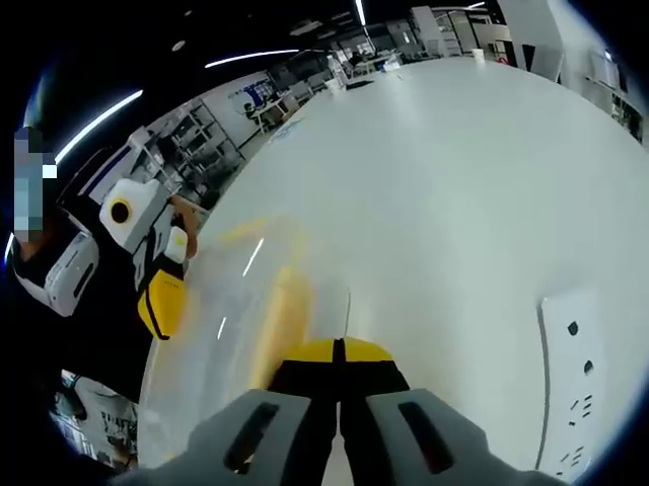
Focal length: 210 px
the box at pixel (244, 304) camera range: 227 mm.
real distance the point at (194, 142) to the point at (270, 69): 3629 mm.
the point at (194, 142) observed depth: 3293 mm.
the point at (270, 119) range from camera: 4561 mm.
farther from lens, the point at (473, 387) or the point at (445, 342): The point at (445, 342).
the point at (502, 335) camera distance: 101 mm.
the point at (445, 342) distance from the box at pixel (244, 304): 209 mm.
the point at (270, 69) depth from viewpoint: 4593 mm.
